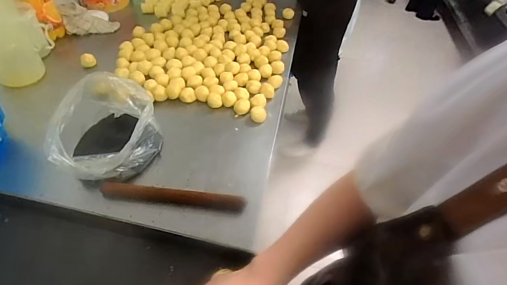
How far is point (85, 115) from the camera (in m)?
0.598
